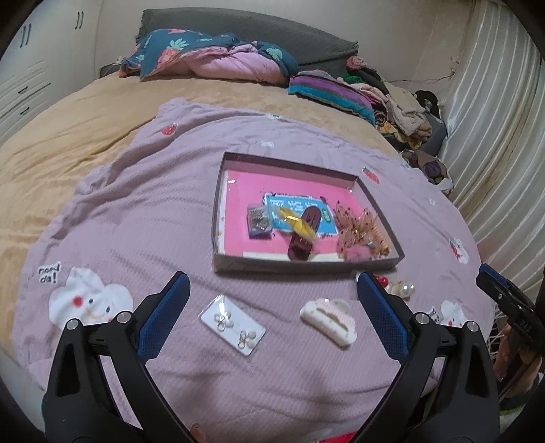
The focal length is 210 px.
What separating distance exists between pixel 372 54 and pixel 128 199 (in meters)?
2.476

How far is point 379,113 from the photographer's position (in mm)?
1429

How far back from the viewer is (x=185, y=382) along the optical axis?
0.147 m

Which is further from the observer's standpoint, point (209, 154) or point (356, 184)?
point (356, 184)

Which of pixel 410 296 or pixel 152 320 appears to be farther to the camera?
pixel 410 296

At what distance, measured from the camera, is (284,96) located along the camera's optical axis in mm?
998

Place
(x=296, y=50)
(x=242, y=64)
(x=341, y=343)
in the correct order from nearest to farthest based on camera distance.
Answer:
(x=341, y=343)
(x=242, y=64)
(x=296, y=50)

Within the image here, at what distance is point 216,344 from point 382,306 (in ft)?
0.582

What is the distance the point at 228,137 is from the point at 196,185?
0.646ft

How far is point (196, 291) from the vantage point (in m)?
0.217

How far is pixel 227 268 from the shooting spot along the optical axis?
23.9 centimetres

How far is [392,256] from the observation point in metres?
0.326

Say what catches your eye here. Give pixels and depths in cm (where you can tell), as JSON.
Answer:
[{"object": "dark red clip", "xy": [299, 248], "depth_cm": 28.3}, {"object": "curtain", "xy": [494, 153]}]

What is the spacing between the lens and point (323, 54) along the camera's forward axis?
1.521m

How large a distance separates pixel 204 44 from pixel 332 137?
0.925m

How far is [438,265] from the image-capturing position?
1.183 feet

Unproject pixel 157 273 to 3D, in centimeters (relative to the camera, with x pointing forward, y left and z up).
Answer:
(21.2, 13.3, -6.5)

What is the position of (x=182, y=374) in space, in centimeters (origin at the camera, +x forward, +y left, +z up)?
(15.2, 9.0, -15.7)
